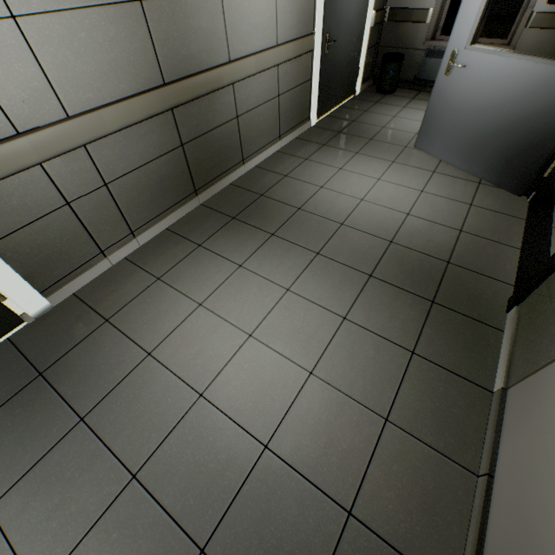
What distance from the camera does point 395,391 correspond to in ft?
5.61

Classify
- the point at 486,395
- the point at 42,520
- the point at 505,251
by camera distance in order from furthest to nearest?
1. the point at 505,251
2. the point at 486,395
3. the point at 42,520

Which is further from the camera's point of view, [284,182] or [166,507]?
[284,182]

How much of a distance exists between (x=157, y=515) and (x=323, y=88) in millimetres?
5178

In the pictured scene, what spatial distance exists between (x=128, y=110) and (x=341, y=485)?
279cm

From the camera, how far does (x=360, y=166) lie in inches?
139

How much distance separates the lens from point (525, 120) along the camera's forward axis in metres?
2.64

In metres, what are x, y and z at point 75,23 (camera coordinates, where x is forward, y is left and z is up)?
(1.67, 1.22, 1.53)

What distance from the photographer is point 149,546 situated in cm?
129

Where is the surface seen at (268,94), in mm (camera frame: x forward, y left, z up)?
(3326, 109, 2188)

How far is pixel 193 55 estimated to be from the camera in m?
2.37

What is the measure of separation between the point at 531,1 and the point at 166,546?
23.6ft

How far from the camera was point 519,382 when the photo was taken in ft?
4.92

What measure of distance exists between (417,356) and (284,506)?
3.88ft

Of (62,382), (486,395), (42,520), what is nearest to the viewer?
(42,520)

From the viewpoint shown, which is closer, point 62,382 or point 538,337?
point 538,337

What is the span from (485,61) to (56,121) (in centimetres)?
376

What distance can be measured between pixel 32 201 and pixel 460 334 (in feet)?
10.0

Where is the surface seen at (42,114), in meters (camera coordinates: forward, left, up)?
(1.72, 1.45, 1.01)

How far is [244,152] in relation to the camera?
3383 mm

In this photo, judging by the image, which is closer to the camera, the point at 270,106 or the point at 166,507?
the point at 166,507

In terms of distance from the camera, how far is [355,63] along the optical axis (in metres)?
4.81

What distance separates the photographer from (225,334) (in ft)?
6.60
